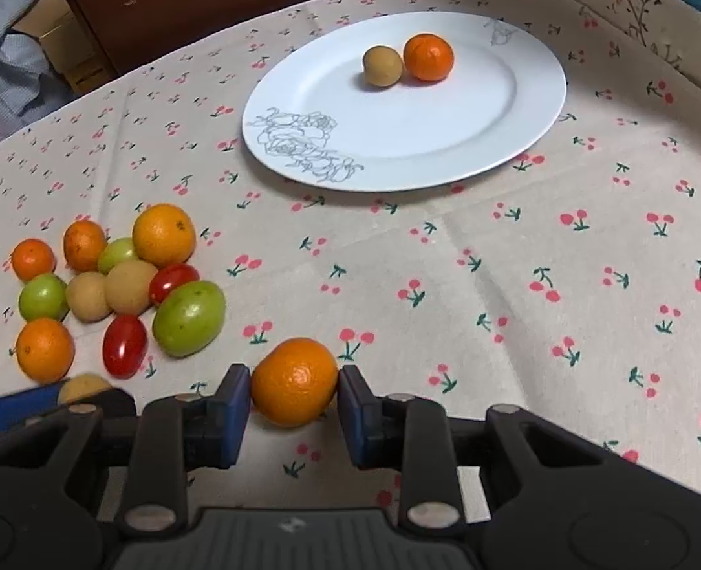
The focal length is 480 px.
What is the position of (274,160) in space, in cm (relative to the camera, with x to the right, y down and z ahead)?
(-4.1, -6.8, 25.5)

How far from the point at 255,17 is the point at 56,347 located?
404 millimetres

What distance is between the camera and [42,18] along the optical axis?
0.567m

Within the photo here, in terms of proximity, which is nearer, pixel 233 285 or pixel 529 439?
pixel 529 439

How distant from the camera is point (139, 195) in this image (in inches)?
11.56

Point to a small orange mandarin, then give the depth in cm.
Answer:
(294, 382), 13.8 cm

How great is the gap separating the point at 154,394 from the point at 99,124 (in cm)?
29.6

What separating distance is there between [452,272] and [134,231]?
0.159 meters

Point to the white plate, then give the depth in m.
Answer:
(523,132), 0.228 m

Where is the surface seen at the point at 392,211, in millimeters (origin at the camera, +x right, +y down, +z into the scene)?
(21, -35, 232)

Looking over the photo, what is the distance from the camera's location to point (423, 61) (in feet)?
0.888

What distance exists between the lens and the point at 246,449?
173 mm

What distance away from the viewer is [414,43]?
274mm

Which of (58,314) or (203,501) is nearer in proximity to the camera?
(203,501)

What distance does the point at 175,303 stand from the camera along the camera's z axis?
0.197m

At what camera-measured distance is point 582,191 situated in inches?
8.26

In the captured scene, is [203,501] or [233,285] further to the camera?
[233,285]

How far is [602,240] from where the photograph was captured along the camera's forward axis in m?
0.192

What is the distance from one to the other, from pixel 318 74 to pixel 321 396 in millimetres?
256
